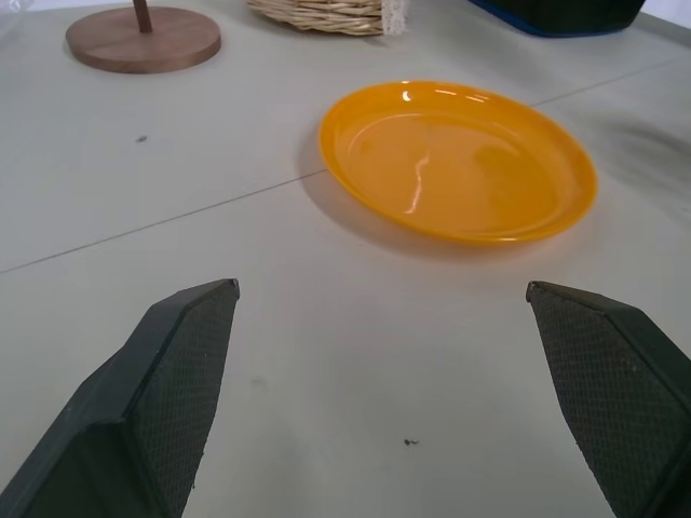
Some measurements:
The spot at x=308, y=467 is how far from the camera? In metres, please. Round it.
Depth: 0.16 m.

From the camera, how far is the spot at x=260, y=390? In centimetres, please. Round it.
About 19 cm.

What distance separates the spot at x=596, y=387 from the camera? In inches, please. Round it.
Roughly 3 in.

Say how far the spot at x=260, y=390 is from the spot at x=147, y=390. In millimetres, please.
roughly 131 mm

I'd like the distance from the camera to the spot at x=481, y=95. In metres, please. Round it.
I'd estimate 0.36 m.

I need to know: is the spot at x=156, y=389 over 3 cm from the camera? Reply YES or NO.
YES

